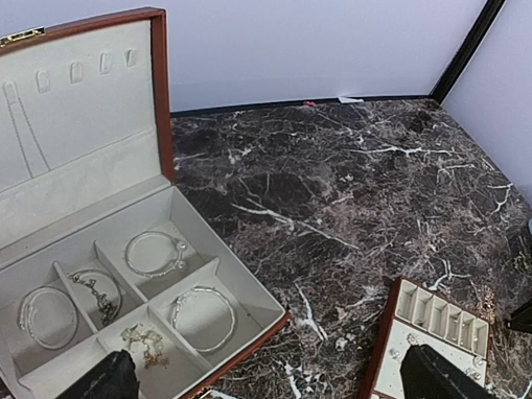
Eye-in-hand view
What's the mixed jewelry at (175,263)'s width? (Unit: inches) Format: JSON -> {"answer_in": 2.4}
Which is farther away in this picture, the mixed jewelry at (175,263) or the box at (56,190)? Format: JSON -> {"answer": "mixed jewelry"}
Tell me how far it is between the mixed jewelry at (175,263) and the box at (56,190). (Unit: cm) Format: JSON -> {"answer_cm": 13.7}
